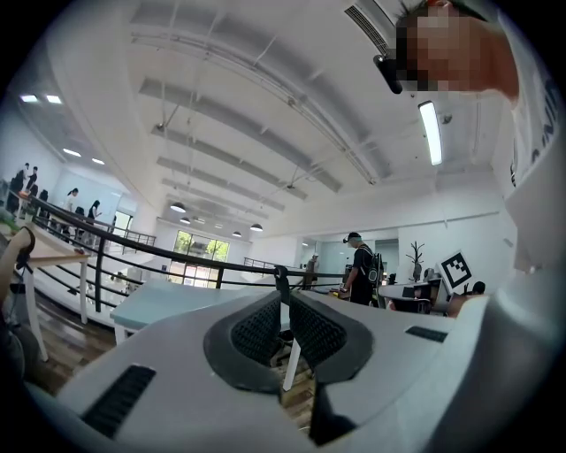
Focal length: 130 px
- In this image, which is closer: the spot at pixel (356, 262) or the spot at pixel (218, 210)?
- the spot at pixel (356, 262)
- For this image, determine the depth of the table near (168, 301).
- 0.64 m
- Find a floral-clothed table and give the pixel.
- not found
